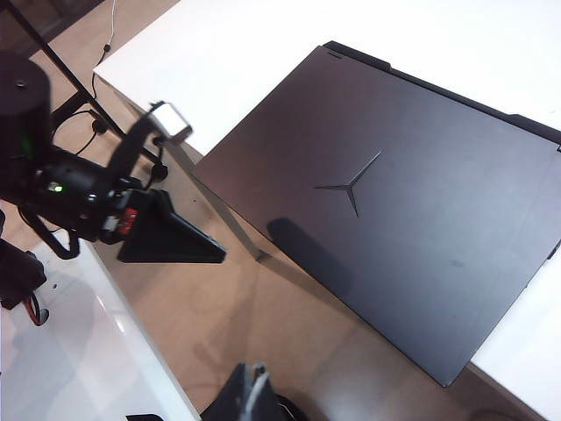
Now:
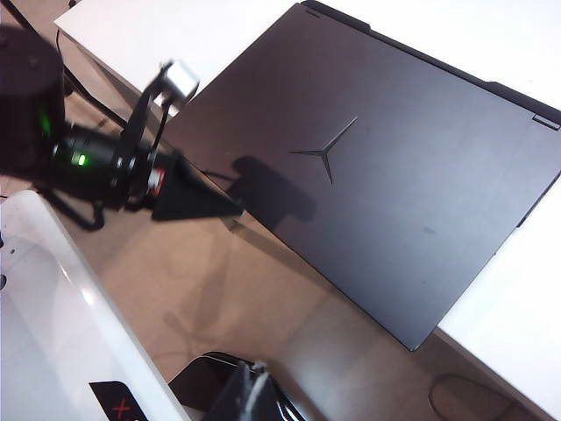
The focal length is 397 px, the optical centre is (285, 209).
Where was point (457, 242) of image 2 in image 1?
[486, 275]
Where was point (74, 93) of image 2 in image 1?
[108, 131]
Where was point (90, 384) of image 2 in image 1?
[126, 416]
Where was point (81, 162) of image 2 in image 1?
moved
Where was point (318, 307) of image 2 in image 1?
[347, 339]
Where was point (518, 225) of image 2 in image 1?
[548, 257]
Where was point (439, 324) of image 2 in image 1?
[472, 360]
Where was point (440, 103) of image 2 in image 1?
[463, 137]
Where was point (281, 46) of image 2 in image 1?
[306, 87]
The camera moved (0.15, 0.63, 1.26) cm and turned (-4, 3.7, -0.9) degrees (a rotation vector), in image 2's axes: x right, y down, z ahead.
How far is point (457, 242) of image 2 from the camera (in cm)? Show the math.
Same point in image 1: (486, 275)
Lens distortion: small
With the camera's turn undone = (486, 275) rotated by (4, -3.7, 0.9) degrees = (452, 248)
Parallax in y = 248 - 242 = 6 px, too small to triangulate
Depth ~ 33.4 cm
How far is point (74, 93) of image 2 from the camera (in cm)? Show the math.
Same point in image 1: (108, 131)
Lens distortion: small
With the camera's turn undone = (108, 131) rotated by (4, -3.7, 0.9) degrees = (74, 96)
Parallax in y = 96 - 93 = 3 px, too small to triangulate
Depth ~ 166.7 cm
